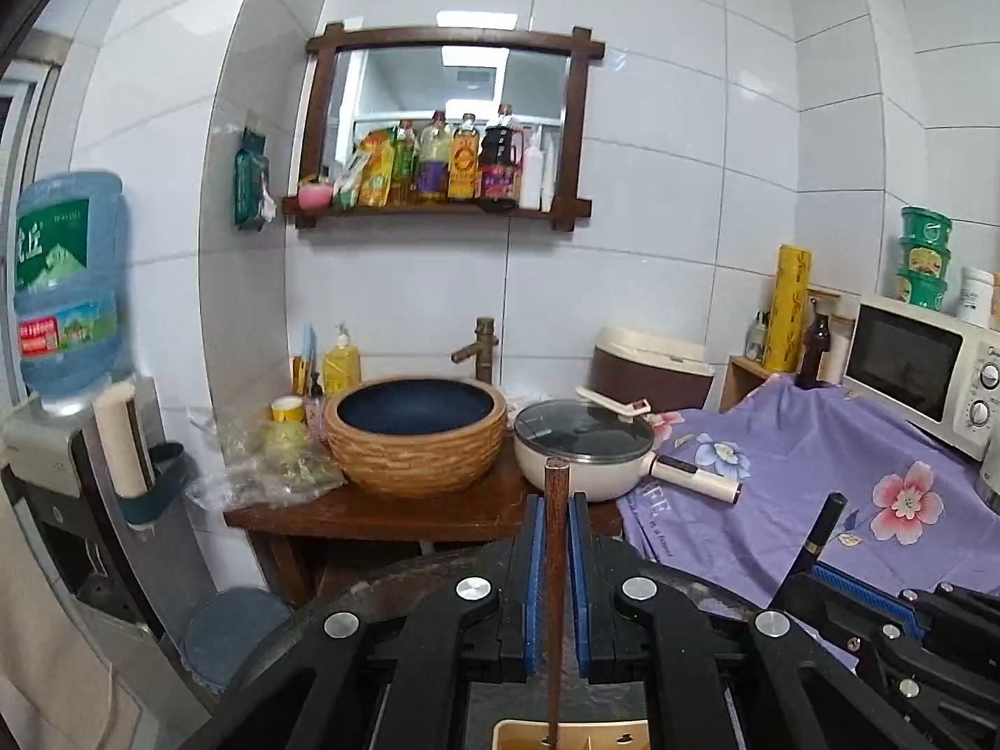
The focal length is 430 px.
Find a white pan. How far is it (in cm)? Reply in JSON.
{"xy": [584, 457], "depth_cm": 75.6}
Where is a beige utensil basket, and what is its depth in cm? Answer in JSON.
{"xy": [615, 730], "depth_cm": 25.5}
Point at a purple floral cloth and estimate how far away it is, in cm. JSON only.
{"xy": [839, 471], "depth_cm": 77.8}
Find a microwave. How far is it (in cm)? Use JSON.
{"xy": [923, 373], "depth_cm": 66.5}
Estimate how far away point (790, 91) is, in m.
0.994
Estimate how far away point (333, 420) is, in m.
0.741
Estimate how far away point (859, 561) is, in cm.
61.3
